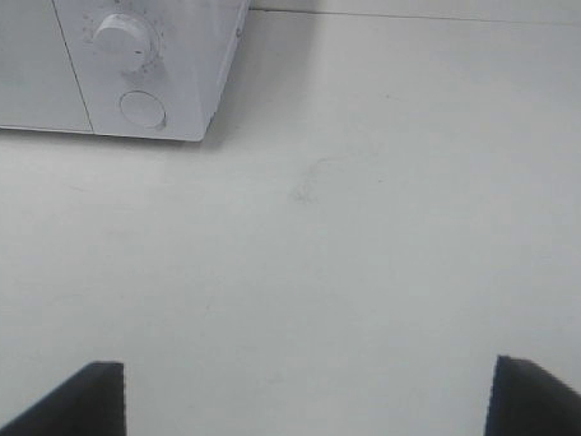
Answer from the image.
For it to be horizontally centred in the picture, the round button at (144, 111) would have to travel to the right.
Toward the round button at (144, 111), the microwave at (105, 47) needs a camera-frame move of 0.5 inches to the right, 1.3 inches down and 2.4 inches forward.
